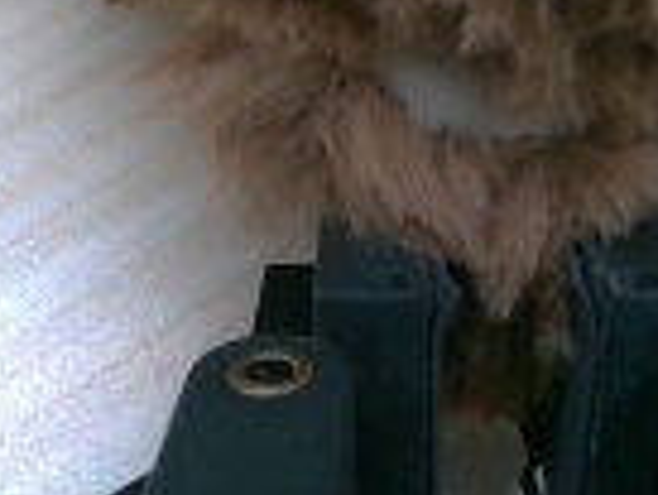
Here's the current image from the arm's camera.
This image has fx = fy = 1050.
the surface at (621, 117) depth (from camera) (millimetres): 79
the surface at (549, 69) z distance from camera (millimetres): 75
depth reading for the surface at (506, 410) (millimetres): 88
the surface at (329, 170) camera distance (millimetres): 84
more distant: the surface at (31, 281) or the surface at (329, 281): surface at (31, 281)
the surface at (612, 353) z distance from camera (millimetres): 76
